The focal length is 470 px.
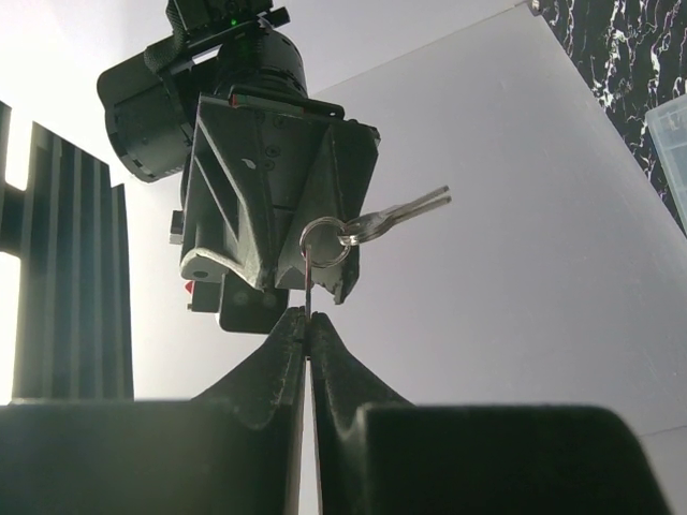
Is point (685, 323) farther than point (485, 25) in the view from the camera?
No

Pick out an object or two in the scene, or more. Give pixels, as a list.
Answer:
- key (307, 291)

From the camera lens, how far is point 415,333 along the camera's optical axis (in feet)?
2.50

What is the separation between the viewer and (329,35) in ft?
2.90

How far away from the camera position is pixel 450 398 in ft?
2.34

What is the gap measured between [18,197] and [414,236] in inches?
82.22

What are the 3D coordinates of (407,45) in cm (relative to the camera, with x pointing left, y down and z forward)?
(-12.9, -43.1, 95.4)

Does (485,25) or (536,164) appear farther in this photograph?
(485,25)

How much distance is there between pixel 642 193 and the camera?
0.73 m

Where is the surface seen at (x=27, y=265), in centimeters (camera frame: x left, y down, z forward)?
(143.6, 3.7, 200.8)

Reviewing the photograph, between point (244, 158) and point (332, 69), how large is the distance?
0.87 meters

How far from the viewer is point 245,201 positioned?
154mm

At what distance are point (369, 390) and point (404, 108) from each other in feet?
2.97

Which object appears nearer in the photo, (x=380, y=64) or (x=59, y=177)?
(x=380, y=64)

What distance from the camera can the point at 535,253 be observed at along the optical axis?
0.75 metres

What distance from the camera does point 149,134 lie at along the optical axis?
26.4 centimetres

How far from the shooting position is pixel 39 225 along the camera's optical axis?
2139 mm

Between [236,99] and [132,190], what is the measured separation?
0.99m
